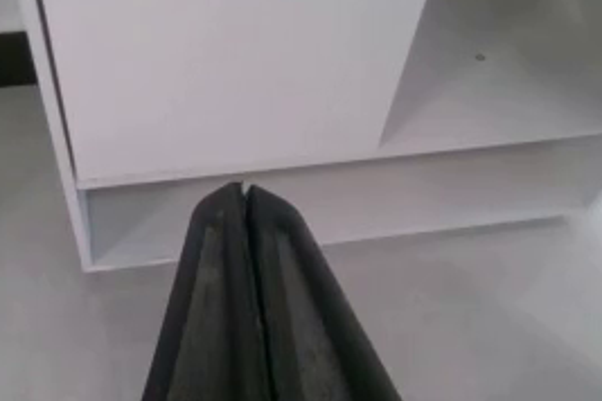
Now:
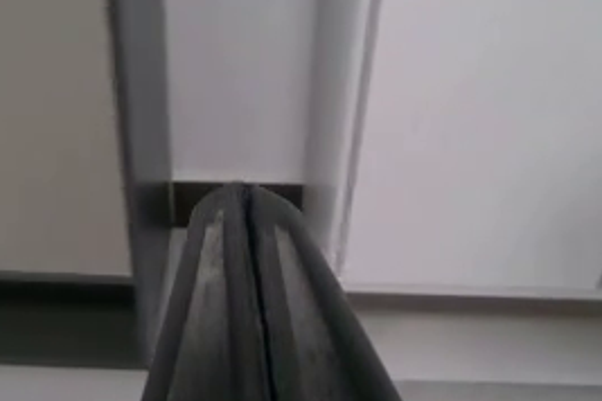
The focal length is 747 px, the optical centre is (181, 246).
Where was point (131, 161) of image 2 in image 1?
out of view
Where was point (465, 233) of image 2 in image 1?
[211, 107]
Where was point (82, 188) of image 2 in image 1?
out of view
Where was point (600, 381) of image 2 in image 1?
[394, 232]
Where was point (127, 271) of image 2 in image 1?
out of view
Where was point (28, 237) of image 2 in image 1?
out of view
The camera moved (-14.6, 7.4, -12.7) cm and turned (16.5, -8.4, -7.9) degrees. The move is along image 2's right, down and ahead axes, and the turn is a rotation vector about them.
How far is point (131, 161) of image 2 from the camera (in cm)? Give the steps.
Match in image 1: out of view, so can't triangulate
Estimated depth: about 61.7 cm
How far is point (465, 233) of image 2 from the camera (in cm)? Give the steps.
Match in image 1: (211, 107)
Lens distortion: small
Without the rotation = (211, 107) rotated by (-16.5, 8.4, 7.9) degrees = (326, 336)
Shift in x = 326 - 465 = -139 px
Pixels from centre = 326 - 181 = 145 px
Depth = (focal length * move right - pixels from centre * move ahead) / shift = (747 * (-14.6) - 145 * (-12.7)) / (-139) = (-10906.2 - (-1841.5)) / (-139) = -9064.7 / (-139) = 65.2 cm
